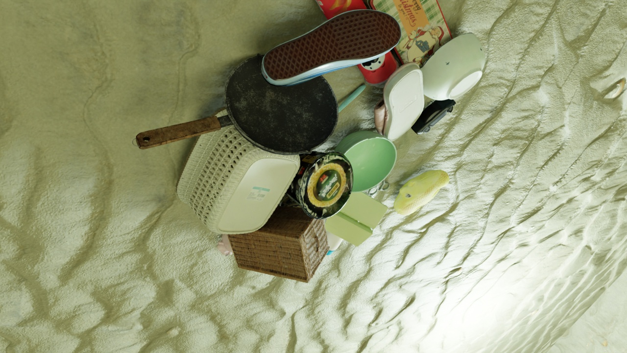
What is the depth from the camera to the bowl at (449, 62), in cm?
92.7
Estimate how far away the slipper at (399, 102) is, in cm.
93.2
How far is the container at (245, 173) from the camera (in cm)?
86.4
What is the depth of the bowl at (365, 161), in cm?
100.5
